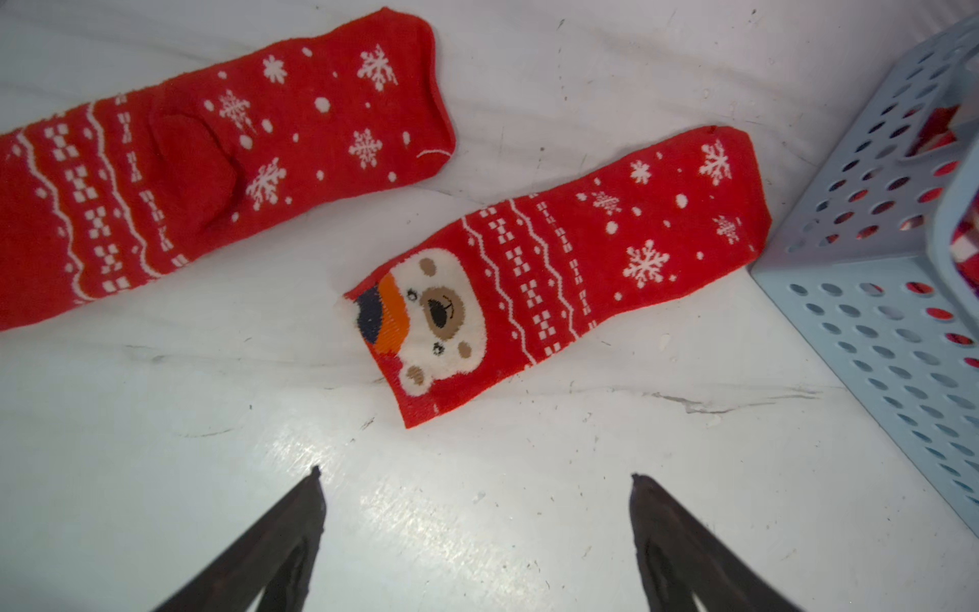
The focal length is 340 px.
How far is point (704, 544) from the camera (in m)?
0.072
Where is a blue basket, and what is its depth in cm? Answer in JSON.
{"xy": [854, 269], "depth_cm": 15.4}
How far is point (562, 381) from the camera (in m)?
0.189
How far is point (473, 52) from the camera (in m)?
0.183
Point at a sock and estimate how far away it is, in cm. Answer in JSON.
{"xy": [164, 171], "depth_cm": 15.1}
